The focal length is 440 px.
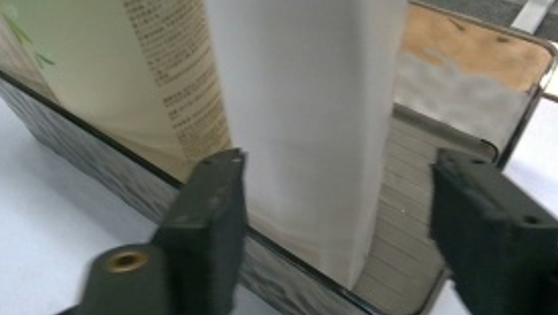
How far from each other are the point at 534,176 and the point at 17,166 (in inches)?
12.06

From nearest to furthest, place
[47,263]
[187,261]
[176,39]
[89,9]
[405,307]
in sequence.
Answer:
1. [187,261]
2. [89,9]
3. [176,39]
4. [405,307]
5. [47,263]

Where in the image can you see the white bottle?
(298,67)

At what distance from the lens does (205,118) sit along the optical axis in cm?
20.4

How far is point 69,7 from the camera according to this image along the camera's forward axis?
5.72 inches

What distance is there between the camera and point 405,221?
0.229 meters

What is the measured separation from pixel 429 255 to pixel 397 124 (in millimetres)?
88

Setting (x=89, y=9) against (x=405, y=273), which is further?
(x=405, y=273)

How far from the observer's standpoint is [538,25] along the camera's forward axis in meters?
1.251

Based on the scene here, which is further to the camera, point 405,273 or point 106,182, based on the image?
point 106,182

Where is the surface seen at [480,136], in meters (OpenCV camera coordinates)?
(0.119, -0.013, 0.254)

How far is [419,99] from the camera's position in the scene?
26.5 centimetres

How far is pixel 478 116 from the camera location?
246mm

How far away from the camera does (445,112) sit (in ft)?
0.847

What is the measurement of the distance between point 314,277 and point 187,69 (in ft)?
0.320

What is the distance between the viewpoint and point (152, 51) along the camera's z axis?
0.165m

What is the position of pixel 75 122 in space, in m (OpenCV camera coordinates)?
(-0.086, -0.015, 0.189)

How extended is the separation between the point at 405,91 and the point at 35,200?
229 mm
